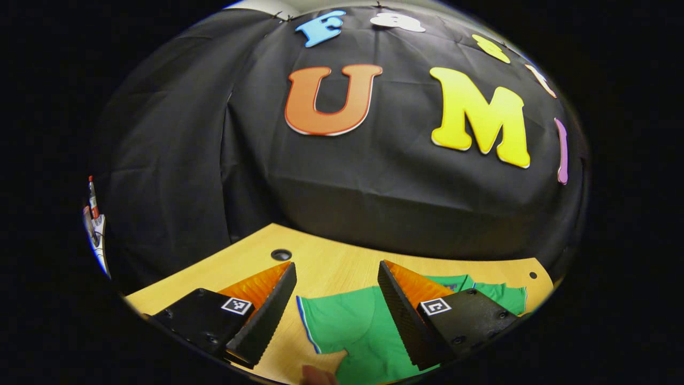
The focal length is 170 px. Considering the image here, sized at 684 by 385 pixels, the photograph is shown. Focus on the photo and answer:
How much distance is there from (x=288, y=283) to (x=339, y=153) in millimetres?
394

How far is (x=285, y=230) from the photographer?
1.682ft

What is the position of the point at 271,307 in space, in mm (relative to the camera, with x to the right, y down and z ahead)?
(-42, 77, 75)

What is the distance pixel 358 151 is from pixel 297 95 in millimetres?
328

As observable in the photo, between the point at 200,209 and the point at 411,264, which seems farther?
the point at 200,209

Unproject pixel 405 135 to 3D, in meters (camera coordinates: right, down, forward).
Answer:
(0.169, -0.176, 0.399)

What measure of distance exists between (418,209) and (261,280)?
1.291 feet

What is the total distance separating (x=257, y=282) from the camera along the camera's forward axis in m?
0.099

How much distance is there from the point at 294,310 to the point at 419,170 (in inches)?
17.03

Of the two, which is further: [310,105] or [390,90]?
[310,105]

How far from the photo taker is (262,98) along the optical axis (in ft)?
1.575

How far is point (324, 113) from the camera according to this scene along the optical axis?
1.531ft

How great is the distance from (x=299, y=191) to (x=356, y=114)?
305 millimetres

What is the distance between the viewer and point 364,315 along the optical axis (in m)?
0.225

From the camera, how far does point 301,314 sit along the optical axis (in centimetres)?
20.8

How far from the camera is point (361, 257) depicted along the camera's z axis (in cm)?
41.7

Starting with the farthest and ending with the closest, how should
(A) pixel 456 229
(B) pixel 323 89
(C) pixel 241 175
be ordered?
(C) pixel 241 175
(B) pixel 323 89
(A) pixel 456 229

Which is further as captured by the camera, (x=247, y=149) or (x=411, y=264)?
(x=247, y=149)

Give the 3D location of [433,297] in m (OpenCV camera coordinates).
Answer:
(0.058, 0.072, 0.076)

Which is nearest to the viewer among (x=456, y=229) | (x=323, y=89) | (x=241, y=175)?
(x=456, y=229)

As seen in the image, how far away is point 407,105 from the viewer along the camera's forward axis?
1.291 feet

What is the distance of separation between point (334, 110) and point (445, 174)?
377mm

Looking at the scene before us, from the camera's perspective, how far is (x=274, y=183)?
51.5 centimetres
